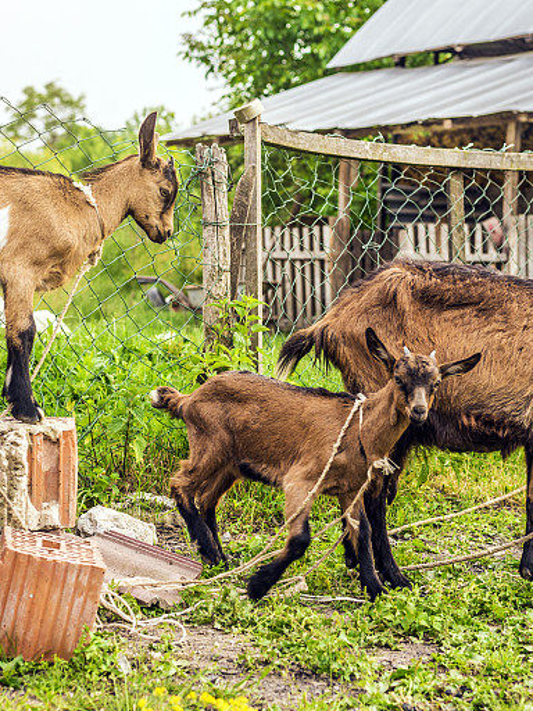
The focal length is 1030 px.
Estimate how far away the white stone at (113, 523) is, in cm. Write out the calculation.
Endpoints: (77, 519), (155, 530)
Actual size ≈ 39.1 cm
Size in pixels = √((155 − 77)² + (530 − 519)²) = 79 px
Distance from the camera = focal length × actual size / size in pixels = 1030 × 39.1 / 79 = 509.8 cm
